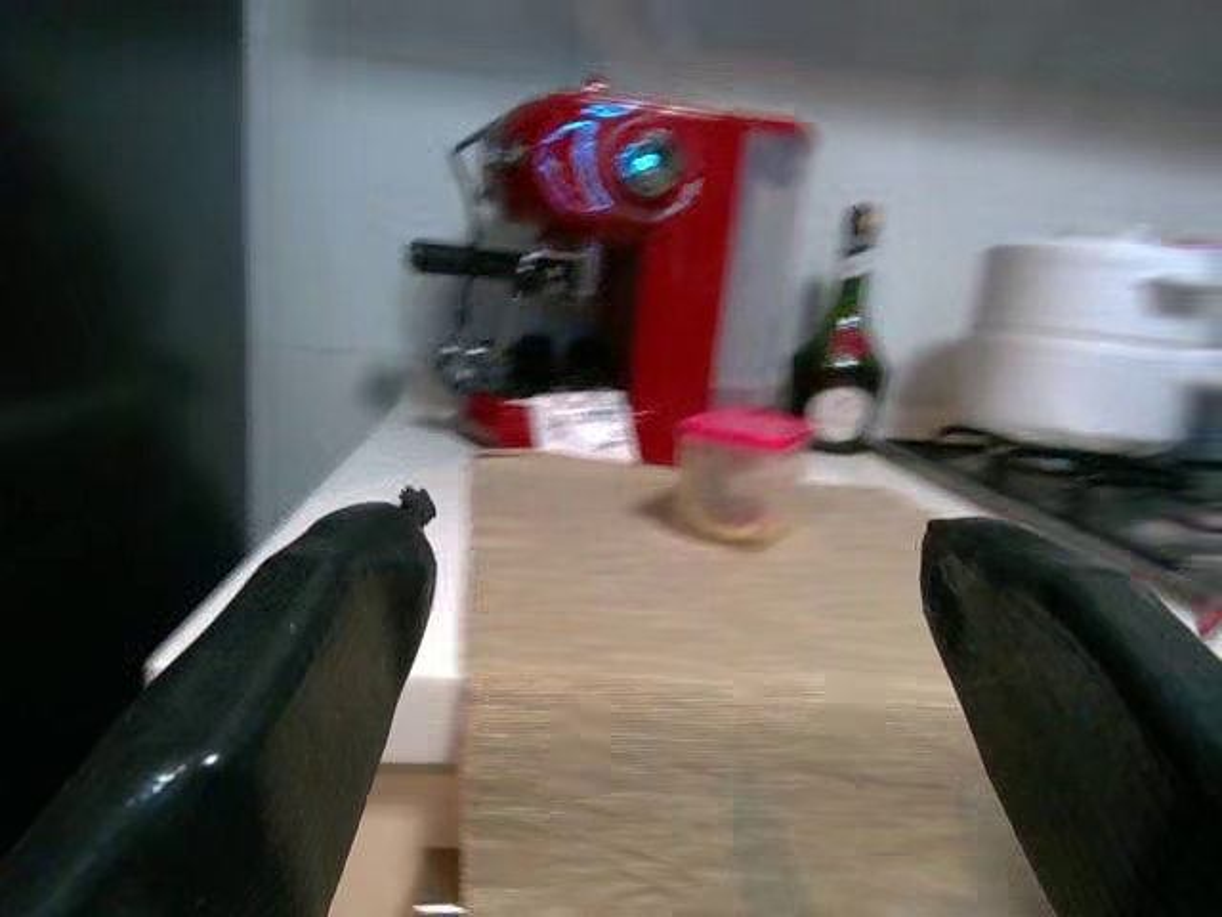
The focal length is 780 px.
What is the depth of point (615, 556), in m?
0.393
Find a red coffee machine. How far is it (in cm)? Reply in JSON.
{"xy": [655, 205], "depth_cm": 56.3}
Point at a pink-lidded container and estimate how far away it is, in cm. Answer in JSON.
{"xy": [739, 453], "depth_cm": 41.5}
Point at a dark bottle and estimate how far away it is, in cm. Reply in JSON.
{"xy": [837, 367], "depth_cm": 73.1}
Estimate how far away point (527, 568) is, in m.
0.365
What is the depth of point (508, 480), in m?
0.500
